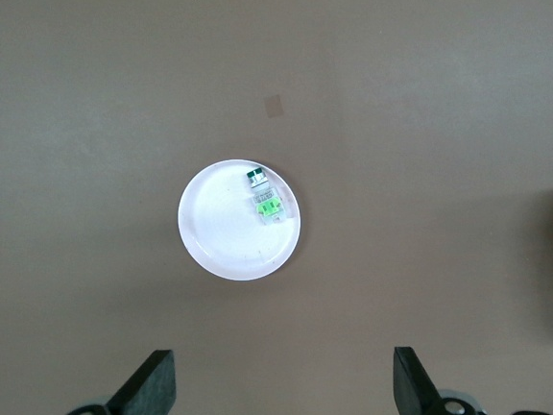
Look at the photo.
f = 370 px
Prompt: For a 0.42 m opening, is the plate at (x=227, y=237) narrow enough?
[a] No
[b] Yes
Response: b

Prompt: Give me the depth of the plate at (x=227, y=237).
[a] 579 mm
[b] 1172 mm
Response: a

